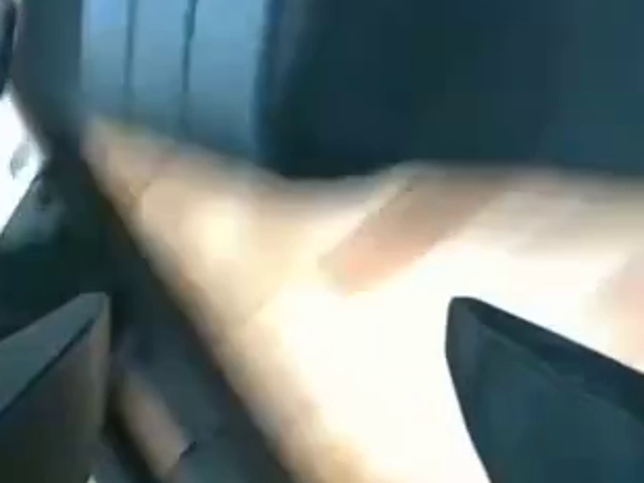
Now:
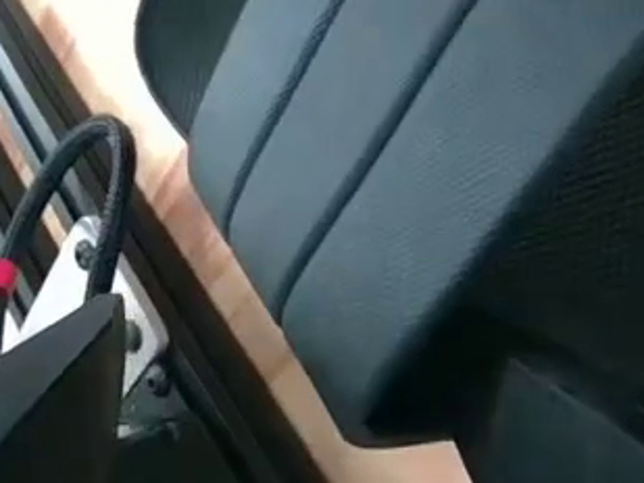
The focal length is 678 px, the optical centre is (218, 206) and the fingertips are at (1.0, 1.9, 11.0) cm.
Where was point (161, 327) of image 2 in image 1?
[44, 149]
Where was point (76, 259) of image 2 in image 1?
out of view
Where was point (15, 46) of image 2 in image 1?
out of view
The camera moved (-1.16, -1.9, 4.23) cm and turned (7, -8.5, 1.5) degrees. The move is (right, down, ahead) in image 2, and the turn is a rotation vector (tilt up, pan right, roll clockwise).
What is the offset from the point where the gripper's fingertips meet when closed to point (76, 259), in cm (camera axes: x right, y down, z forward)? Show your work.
In image 1: out of view, so can't triangulate
Depth: about 20.5 cm
Right of the camera = (x - centre x) * depth / focal length = (76 - 218) * 20.5 / 678 = -4.3 cm
Down from the camera = (y - centre y) * depth / focal length = (259 - 206) * 20.5 / 678 = 1.6 cm
Offset = (right, down, depth) - fingertips = (-4.3, 1.6, 20.5) - (1.0, 1.9, 11.0) = (-5.3, -0.3, 9.5) cm
Would the fingertips close on that exact spot? no
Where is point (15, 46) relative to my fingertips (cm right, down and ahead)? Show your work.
In image 1: out of view, so can't triangulate
Depth: about 25.5 cm
Right of the camera = (x - centre x) * depth / focal length = (15 - 218) * 25.5 / 678 = -7.6 cm
Down from the camera = (y - centre y) * depth / focal length = (46 - 206) * 25.5 / 678 = -6.0 cm
Offset = (right, down, depth) - fingertips = (-7.6, -6.0, 25.5) - (1.0, 1.9, 11.0) = (-8.6, -7.9, 14.5) cm
Would the fingertips close on that exact spot? no
